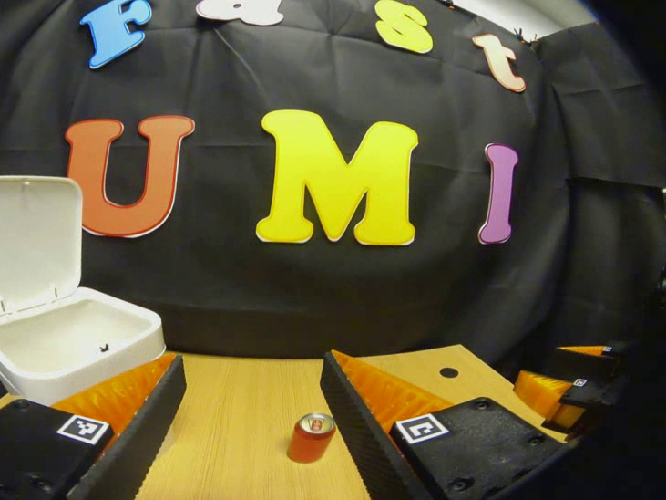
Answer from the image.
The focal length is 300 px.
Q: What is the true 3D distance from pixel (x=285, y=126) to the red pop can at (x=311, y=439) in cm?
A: 62.6 cm
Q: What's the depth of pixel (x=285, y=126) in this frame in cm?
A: 53.5 cm
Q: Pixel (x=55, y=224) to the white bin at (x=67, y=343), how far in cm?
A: 20.5 cm
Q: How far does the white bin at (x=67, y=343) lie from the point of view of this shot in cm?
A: 27.3 cm
